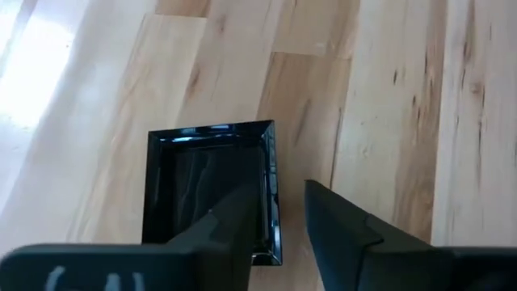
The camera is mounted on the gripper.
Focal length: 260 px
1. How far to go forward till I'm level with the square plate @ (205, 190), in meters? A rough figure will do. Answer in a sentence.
Counting only the direction the gripper points, the square plate @ (205, 190) is ahead of the jaw tips by 0.01 m.
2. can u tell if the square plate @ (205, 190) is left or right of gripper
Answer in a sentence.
Horizontally, the square plate @ (205, 190) is offset from the gripper to the left.
